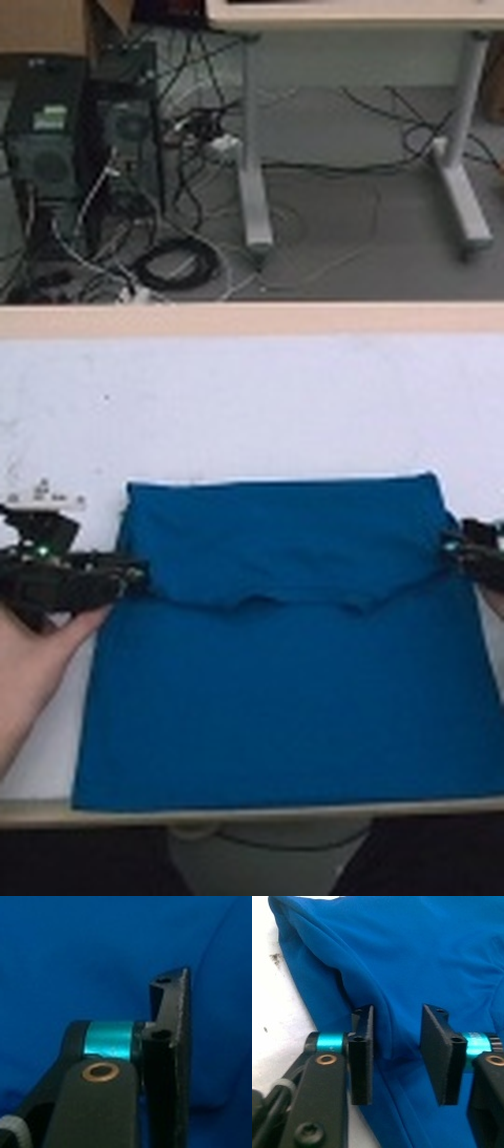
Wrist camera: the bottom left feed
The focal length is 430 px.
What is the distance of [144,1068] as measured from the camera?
7.8 cm

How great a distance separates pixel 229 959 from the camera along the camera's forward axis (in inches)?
5.16

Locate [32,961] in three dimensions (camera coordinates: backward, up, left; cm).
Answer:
(-16.7, 2.3, 3.4)

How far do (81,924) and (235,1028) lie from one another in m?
0.082

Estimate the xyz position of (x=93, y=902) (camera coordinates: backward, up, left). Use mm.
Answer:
(-174, 48, 12)

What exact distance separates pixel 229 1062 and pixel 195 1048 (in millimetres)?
12

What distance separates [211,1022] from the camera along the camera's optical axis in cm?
12.0

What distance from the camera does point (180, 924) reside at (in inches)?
6.08

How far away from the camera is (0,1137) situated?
66 mm

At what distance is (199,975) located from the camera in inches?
5.27

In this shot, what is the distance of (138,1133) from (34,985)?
0.355ft

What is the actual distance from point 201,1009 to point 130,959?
0.037 m

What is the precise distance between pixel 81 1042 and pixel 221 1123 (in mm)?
41

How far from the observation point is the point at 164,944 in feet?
0.493

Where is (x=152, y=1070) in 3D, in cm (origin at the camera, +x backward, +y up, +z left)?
(-7.7, -0.9, -0.5)

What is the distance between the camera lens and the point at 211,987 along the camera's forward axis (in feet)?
0.419

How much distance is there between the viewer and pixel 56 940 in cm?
16.9
